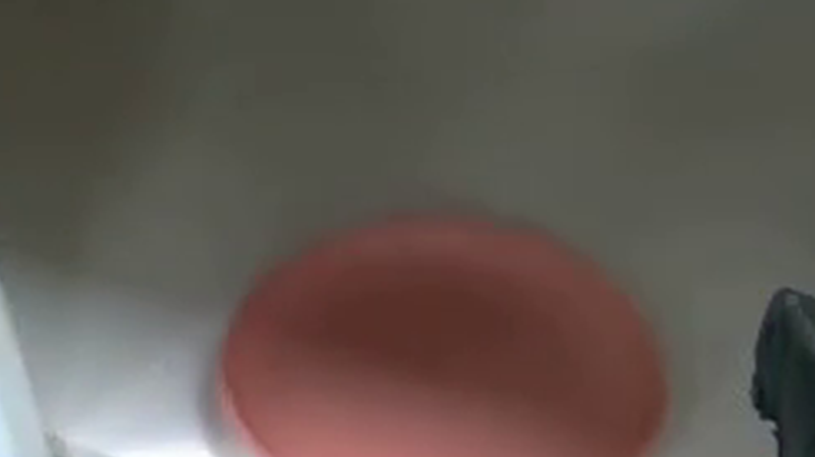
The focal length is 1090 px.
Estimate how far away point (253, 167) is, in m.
0.50
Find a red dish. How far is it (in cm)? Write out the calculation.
Pixel: (442, 382)
Edges: (217, 390), (667, 390)
Span in the image = 667 - 217 = 450 px
Actual span ≈ 16.0 cm
Depth = focal length * actual span / span in the image = 1090 * 16.0 / 450 = 38.8 cm
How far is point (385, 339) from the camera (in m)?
0.41
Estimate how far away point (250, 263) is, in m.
0.46
